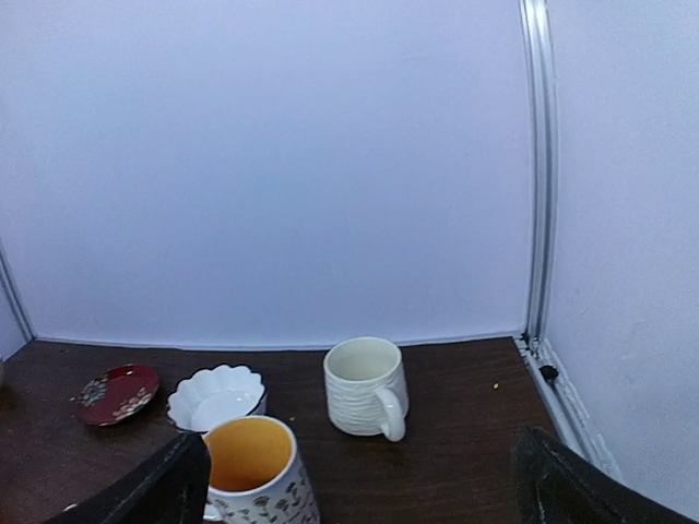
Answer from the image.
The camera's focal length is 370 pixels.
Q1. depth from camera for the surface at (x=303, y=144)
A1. 20.5 inches

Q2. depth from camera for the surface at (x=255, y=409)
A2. 16.0 inches

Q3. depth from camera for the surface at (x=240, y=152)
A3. 20.9 inches

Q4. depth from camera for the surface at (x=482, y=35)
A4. 17.3 inches

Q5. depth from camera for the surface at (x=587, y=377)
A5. 15.8 inches

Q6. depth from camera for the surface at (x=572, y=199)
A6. 16.9 inches

